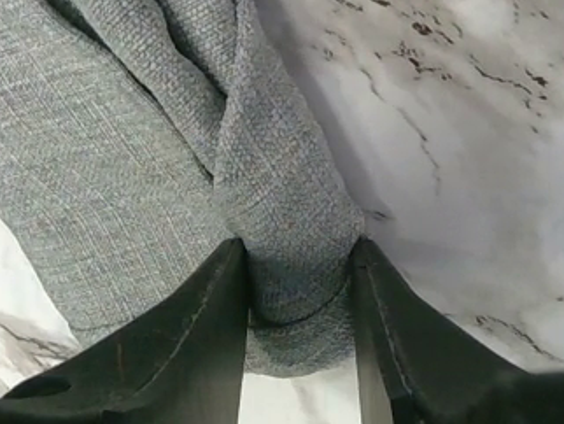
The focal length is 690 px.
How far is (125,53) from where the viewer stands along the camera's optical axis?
0.409 feet

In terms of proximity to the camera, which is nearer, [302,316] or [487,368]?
[487,368]

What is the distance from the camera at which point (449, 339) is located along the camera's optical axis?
9.1 cm

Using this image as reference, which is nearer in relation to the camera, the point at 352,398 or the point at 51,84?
the point at 51,84

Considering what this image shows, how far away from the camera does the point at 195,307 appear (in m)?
0.106

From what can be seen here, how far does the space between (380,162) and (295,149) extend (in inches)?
0.73

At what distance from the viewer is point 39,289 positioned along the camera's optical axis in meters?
0.213

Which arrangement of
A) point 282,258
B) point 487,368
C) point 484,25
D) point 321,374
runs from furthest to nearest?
point 321,374
point 282,258
point 484,25
point 487,368

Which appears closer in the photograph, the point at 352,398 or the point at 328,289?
the point at 328,289

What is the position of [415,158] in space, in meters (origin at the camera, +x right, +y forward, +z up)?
(0.026, 0.132, 0.010)

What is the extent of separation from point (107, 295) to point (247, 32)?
78mm

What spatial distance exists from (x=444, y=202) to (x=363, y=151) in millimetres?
19

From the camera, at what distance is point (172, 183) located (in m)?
0.145

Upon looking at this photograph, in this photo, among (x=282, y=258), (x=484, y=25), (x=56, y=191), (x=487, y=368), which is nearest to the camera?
(x=487, y=368)

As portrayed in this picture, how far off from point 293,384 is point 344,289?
58 mm

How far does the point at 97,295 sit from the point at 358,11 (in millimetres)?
94

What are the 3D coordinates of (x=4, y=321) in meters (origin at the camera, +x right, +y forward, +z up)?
(-0.090, 0.233, -0.035)

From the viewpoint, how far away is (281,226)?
0.434ft

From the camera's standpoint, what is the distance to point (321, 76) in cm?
13.0

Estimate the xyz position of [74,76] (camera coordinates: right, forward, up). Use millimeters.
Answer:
(-41, 137, 27)

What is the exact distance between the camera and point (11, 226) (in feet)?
0.552

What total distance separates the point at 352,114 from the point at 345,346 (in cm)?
5.0

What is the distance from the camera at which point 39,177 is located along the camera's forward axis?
6.13 inches
